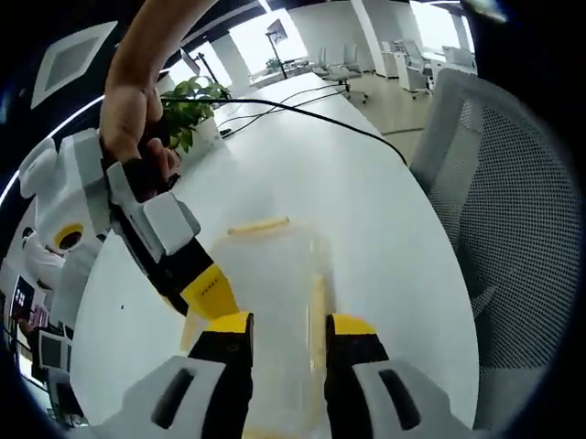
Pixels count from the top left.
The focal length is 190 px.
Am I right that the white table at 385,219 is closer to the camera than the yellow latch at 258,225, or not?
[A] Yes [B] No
[A] Yes
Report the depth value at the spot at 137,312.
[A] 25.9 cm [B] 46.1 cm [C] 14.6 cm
[A] 25.9 cm
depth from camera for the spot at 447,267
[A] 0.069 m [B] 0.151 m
[B] 0.151 m
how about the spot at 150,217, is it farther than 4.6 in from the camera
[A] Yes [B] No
[B] No
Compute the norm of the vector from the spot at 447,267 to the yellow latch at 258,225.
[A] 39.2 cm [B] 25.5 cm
[B] 25.5 cm
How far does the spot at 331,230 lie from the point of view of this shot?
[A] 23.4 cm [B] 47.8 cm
[A] 23.4 cm
